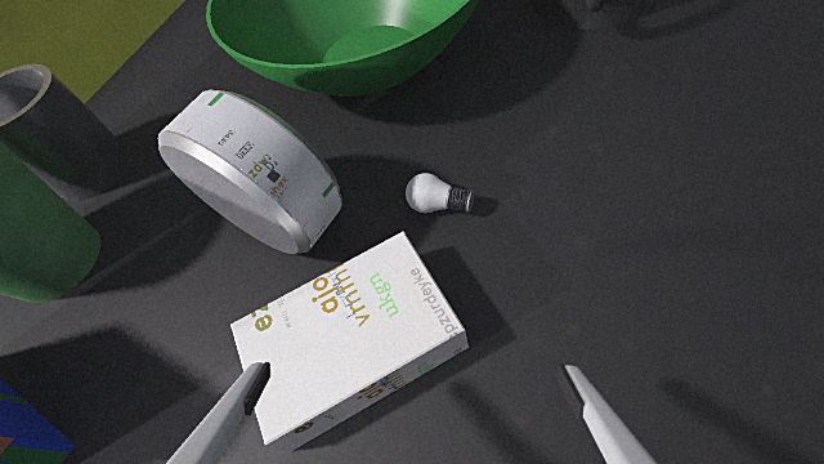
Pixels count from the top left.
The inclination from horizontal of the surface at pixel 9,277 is 83°.
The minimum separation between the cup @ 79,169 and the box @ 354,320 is 16.8cm.
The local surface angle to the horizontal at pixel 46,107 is 90°.
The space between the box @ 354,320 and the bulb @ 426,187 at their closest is 2.2cm.
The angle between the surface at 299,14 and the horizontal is 46°.
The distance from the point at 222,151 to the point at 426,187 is 9.7cm.
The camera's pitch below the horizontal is 57°.
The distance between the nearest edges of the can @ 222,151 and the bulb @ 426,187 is 3.4cm.
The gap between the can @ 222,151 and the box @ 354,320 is 1.7cm.
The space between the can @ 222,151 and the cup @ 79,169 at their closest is 9.3cm.
